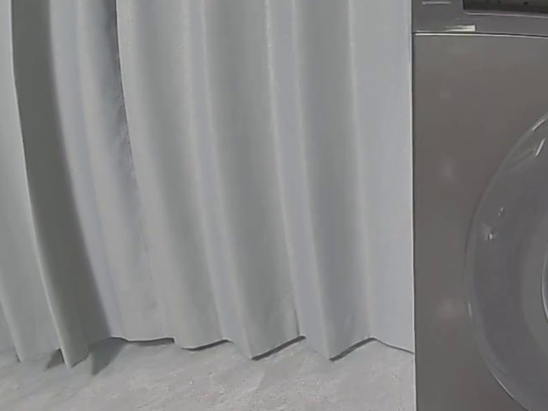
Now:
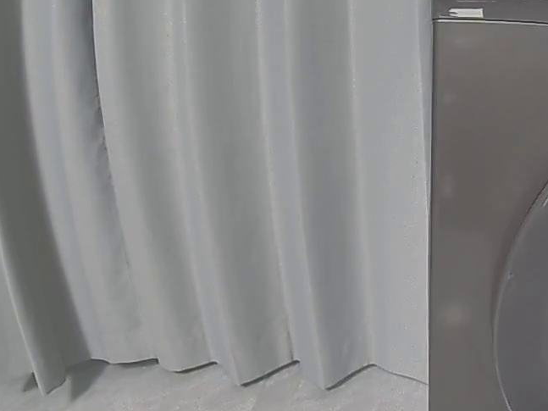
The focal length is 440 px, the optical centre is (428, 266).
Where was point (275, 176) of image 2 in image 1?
[283, 168]
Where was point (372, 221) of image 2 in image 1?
[371, 208]
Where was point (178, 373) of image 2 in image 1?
[192, 350]
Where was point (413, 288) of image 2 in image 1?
[408, 269]
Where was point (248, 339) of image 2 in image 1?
[259, 315]
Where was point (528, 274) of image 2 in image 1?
[490, 235]
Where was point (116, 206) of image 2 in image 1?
[137, 196]
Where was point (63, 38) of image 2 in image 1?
[88, 43]
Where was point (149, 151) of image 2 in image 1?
[168, 145]
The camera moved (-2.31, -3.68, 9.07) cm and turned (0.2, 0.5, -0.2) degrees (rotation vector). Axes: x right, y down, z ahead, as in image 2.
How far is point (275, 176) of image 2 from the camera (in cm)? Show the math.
Match in image 1: (283, 168)
Lens distortion: too large to triangulate
Depth by eye ≈ 84.7 cm
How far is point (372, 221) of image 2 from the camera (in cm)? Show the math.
Match in image 1: (371, 208)
Lens distortion: small
With the camera's turn undone = (371, 208) rotated by (-0.2, -0.5, 0.2) degrees = (367, 209)
Disparity in y = 209 - 221 = -12 px
Pixels from centre = 209 - 266 = -57 px
Depth = (focal length × move down - pixels from centre × move ahead) / disparity = (440 × (-3.68) - (-57) × 9.07) / (-12) = (-1619.2 - (-516.99)) / (-12) = -1102.21 / (-12) = 91.9 cm
